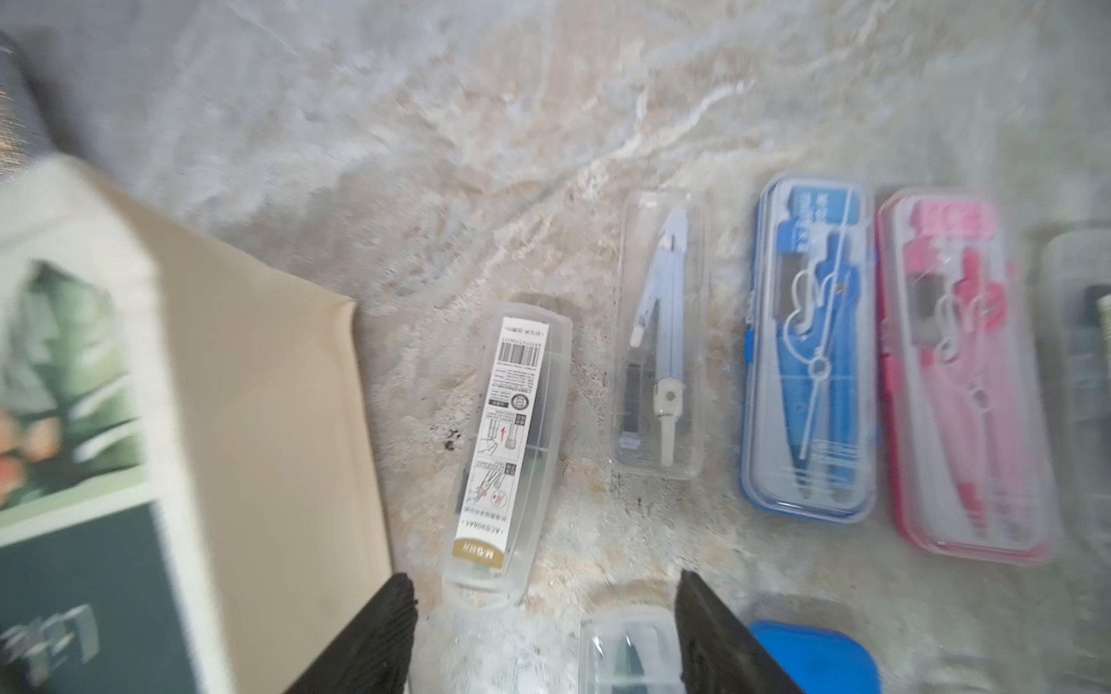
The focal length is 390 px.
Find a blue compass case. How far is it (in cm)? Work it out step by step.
Position in the image: (809, 354)
Edge pixels: (807, 517), (819, 178)
Size in the image = √((819 - 807)² + (517 - 178)²) = 339 px
True size ≈ 15.5 cm
Depth = focal length · true size / size in the image = 390 · 15.5 / 339 = 17.8 cm
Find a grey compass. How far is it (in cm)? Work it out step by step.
Position in the image: (665, 336)
Edge pixels: (656, 476), (662, 190)
Size in the image = √((662 - 656)² + (476 - 190)²) = 286 px
True size ≈ 14.8 cm
Depth = focal length · true size / size in the image = 390 · 14.8 / 286 = 20.2 cm
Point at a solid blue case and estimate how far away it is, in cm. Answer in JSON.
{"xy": [812, 654], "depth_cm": 15.9}
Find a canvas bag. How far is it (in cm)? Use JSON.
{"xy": [198, 391], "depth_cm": 12.6}
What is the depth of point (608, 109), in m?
0.242
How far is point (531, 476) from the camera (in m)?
0.195
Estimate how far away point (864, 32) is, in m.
0.230
